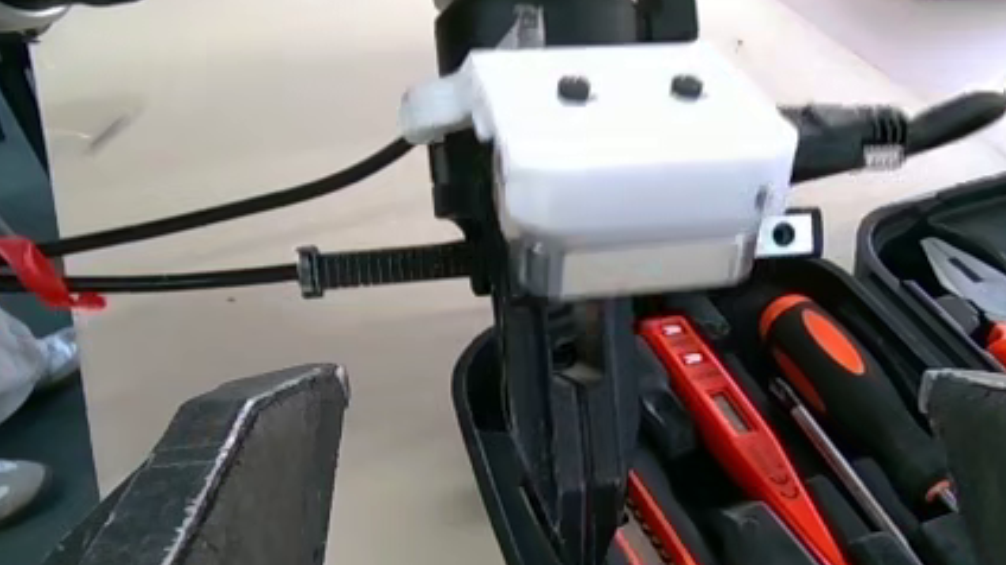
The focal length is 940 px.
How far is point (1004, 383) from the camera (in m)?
0.090
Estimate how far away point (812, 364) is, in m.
0.283
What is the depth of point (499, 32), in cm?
19.2
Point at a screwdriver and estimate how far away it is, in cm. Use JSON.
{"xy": [819, 359], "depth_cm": 28.2}
